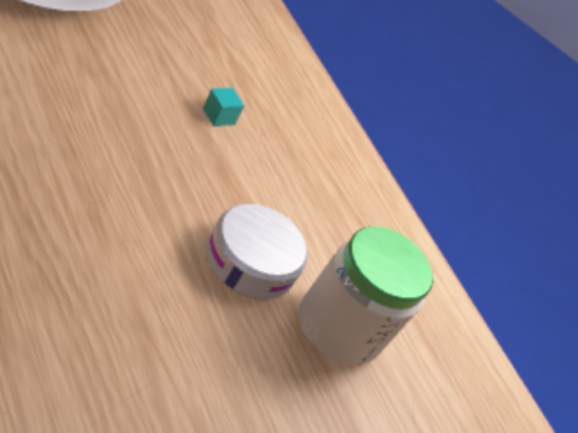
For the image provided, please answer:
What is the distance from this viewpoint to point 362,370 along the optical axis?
739 millimetres

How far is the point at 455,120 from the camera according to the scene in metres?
2.44

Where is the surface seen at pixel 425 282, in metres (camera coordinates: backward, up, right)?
(-0.697, -0.054, 0.108)

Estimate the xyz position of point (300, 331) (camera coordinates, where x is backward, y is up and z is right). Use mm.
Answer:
(-740, -99, 10)

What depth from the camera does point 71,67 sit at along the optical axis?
0.84 m

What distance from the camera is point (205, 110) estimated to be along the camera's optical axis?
2.893 ft

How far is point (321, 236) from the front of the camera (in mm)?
832

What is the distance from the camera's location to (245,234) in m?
0.74

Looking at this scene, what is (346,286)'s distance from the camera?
685 millimetres

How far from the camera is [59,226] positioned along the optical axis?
0.71 m

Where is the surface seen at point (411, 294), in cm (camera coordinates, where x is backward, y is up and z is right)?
(-68.1, -6.2, 9.5)

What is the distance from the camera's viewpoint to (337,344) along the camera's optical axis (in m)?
0.71
